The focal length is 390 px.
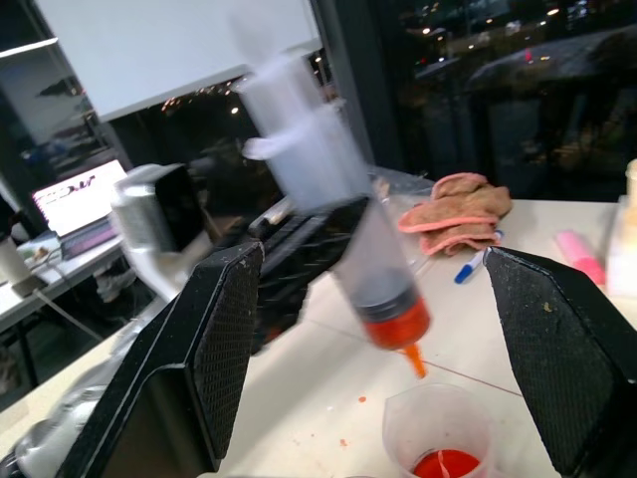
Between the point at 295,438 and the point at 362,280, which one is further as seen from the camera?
the point at 295,438

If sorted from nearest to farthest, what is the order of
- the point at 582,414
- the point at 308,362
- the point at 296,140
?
the point at 582,414, the point at 296,140, the point at 308,362

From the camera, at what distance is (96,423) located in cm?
5.4

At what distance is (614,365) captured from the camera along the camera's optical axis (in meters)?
0.06

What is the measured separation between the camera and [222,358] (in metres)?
0.07

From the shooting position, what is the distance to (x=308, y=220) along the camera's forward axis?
173mm

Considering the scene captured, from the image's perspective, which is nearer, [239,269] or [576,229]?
[239,269]

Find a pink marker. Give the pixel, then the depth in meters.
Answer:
(576, 250), 0.498 meters

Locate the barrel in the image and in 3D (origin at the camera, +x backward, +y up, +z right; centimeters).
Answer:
(392, 322), at (-20.5, -4.4, 4.1)

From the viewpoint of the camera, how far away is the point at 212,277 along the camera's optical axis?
0.08m

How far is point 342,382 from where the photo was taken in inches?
17.78

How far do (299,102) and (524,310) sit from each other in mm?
134

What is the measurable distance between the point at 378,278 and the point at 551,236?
1.549 feet

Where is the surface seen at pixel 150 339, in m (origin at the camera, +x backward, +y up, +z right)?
(-0.065, -0.017, -0.027)

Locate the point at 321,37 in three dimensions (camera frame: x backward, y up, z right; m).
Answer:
(-1.072, 0.545, 0.021)

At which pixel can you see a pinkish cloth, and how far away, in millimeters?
[458,215], 608 millimeters

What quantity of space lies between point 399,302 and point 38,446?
8.61 inches

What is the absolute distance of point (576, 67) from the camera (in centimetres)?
88.5

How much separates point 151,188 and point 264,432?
1.079ft

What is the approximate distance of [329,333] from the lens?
53.7 cm
